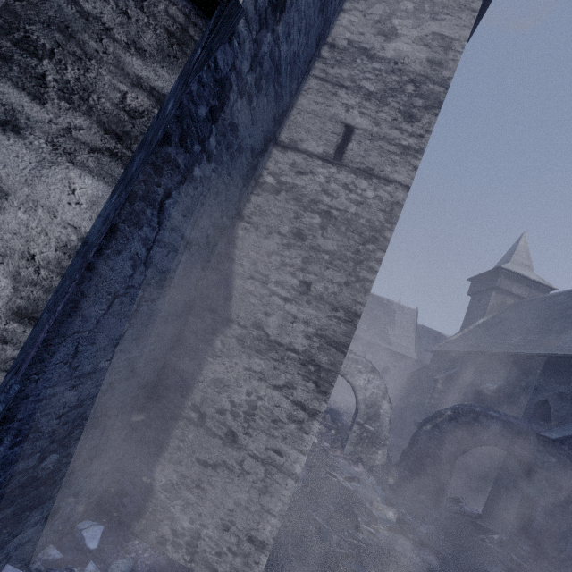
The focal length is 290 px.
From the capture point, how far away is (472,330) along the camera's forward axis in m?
21.6

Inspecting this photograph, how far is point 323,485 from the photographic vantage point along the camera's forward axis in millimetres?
7289

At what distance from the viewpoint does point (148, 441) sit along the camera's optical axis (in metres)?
4.28

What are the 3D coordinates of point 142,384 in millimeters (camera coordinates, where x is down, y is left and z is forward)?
(1368, 1988, 3963)

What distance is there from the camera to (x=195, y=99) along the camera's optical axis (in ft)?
9.01

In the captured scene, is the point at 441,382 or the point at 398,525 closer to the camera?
the point at 398,525

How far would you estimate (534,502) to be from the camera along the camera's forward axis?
8727mm

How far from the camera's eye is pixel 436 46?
5.48 metres

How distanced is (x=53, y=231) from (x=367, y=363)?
12759mm

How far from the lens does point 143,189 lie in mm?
2566

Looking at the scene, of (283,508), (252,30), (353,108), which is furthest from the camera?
(353,108)

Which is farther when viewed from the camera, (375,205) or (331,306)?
(375,205)

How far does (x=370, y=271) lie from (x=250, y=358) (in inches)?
93.2

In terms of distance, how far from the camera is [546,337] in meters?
13.4

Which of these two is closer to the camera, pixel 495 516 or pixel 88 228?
pixel 88 228

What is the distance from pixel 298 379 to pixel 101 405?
255cm

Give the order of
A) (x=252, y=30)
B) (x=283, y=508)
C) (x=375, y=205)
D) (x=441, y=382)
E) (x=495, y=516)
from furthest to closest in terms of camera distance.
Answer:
(x=441, y=382) > (x=495, y=516) > (x=375, y=205) > (x=283, y=508) > (x=252, y=30)

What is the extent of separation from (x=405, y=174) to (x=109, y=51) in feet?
15.5

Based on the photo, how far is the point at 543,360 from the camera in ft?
40.2

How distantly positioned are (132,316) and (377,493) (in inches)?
401

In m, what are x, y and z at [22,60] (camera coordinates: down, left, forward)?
(-0.93, 1.09, 1.18)

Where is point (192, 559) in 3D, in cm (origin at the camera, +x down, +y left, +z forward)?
(377, 129, 394)

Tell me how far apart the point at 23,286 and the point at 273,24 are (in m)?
4.10
